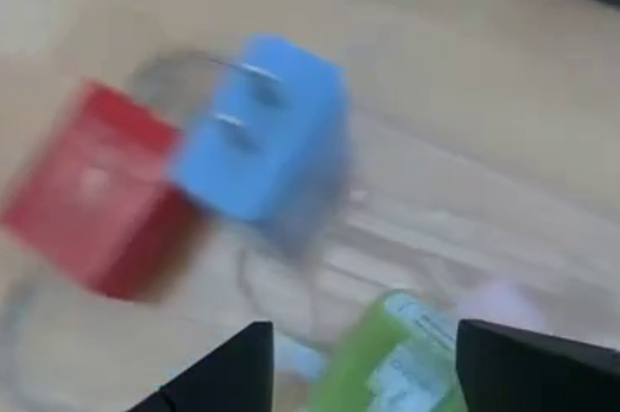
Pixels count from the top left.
Question: After mirroring the image left-to-right, would the blue block at (264, 120) sit to the left or right of the red block at (95, 205)?
Answer: left

Question: Placing a thin print of this photo face down on a lightbox and looking down through the paper, which side would the red block at (95, 205) appear on: right or left?
Answer: right

